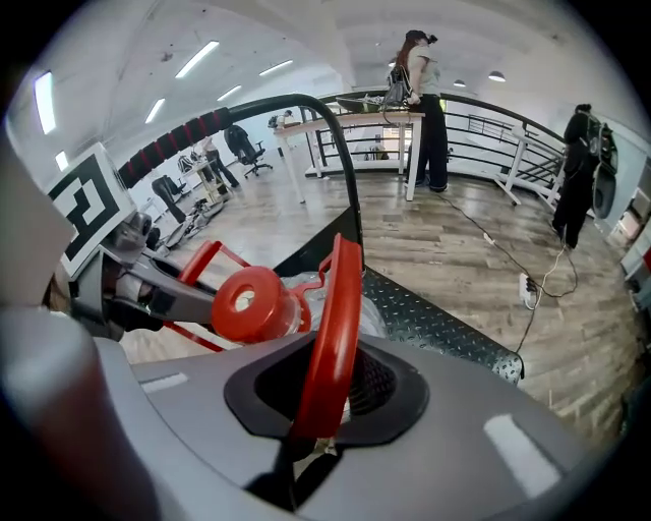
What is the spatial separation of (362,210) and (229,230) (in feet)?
4.821

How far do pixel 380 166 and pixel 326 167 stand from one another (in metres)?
0.773

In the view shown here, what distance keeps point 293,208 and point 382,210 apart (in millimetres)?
909

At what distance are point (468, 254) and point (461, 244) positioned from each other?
0.095 meters

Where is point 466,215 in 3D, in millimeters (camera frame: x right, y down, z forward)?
(1202, -362, 1024)

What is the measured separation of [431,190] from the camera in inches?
52.64

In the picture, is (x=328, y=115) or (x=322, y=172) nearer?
(x=328, y=115)

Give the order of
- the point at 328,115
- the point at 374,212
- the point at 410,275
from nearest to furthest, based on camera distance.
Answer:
the point at 328,115 → the point at 410,275 → the point at 374,212

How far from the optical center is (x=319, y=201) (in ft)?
5.032

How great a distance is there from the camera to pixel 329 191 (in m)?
1.660

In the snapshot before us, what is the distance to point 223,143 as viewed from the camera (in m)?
4.337

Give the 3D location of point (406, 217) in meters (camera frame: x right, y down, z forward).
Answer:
(0.642, -0.323, 1.138)

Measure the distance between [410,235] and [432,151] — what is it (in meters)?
0.923

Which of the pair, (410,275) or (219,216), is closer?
(410,275)

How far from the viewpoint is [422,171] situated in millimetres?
1325

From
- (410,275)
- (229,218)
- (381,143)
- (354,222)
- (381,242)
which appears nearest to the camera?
(354,222)

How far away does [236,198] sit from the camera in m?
2.230

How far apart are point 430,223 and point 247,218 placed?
73.47 inches

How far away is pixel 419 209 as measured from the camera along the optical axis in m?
1.180

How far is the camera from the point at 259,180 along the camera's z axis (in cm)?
261.4

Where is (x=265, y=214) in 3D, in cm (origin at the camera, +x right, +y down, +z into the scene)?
(-69.0, -48.2, 161.5)

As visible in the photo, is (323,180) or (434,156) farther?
(323,180)

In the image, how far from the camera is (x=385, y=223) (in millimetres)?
1137
